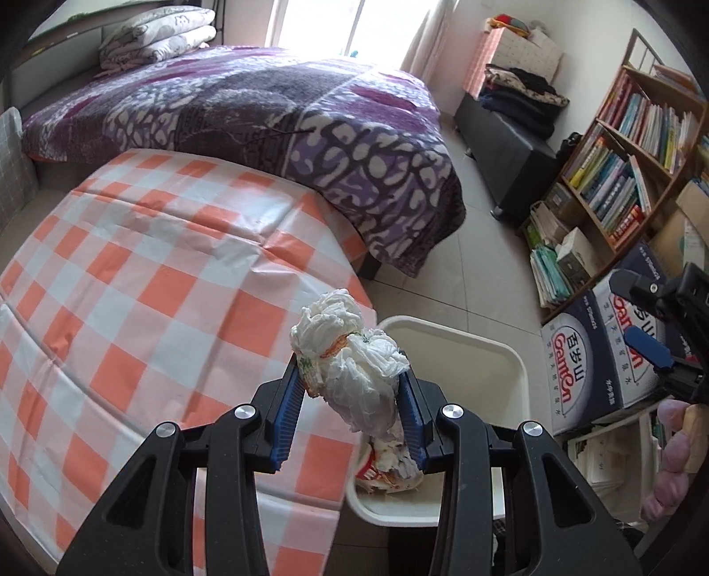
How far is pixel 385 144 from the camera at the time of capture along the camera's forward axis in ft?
1.336

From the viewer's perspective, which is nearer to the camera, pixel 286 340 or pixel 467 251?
pixel 286 340

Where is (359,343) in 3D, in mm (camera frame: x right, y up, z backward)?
(4, -21, -111)

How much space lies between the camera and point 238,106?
1.268ft

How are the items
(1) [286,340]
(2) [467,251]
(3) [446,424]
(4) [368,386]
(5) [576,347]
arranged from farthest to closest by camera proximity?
(2) [467,251]
(5) [576,347]
(1) [286,340]
(4) [368,386]
(3) [446,424]

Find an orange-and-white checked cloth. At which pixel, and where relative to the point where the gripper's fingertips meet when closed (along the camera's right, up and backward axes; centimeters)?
(155,288), offset (-21.5, 4.1, -11.8)

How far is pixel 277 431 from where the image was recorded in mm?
71

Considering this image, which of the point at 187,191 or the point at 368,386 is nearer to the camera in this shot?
the point at 368,386

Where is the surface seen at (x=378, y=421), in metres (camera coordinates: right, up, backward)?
(0.012, -0.050, -0.099)

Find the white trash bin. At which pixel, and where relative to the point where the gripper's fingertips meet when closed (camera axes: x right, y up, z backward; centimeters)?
[443,330], offset (11.2, -0.9, -17.7)

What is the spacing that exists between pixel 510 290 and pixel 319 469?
85.1cm

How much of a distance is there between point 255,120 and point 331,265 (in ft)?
1.011

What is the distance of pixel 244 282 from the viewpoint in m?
0.274

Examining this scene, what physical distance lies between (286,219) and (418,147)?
0.856ft

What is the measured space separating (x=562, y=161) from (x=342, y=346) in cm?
118.9

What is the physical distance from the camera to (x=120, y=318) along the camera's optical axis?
0.217 m

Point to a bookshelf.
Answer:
[629,168]

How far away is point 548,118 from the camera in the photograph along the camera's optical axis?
1.058 meters

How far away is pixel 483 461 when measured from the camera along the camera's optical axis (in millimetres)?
52

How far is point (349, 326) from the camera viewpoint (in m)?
0.118
